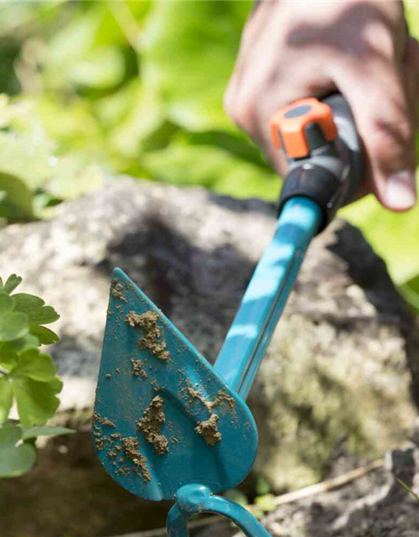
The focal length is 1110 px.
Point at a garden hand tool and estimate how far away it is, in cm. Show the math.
Location: (176, 383)
Edge pixels: (136, 493), (343, 101)
Size in pixels = sqrt((343 - 136)^2 + (493 - 101)^2) = 443 px
Real size: about 18.4 cm
Distance = focal length * real size / size in pixels = 1110 * 18.4 / 443 = 46.1 cm
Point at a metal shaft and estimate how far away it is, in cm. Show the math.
Location: (266, 294)
Edge pixels: (230, 385), (307, 199)
Size in pixels = sqrt((307 - 230)^2 + (385 - 199)^2) = 201 px
Real size: about 9.5 cm
Distance = focal length * real size / size in pixels = 1110 * 9.5 / 201 = 52.5 cm
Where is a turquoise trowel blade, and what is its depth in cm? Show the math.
Location: (164, 406)
Edge pixels: (112, 275), (214, 492)
Size in pixels = sqrt((214 - 112)^2 + (492 - 275)^2) = 240 px
Real size: about 9.8 cm
Distance = focal length * real size / size in pixels = 1110 * 9.8 / 240 = 45.3 cm
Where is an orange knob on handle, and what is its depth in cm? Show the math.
Location: (302, 127)
Edge pixels: (272, 139), (333, 116)
Size in pixels = sqrt((333 - 272)^2 + (139 - 116)^2) = 65 px
Real size: about 3.5 cm
Distance = focal length * real size / size in pixels = 1110 * 3.5 / 65 = 59.8 cm
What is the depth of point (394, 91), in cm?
59.0
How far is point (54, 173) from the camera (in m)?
0.716
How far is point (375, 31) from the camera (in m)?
0.588
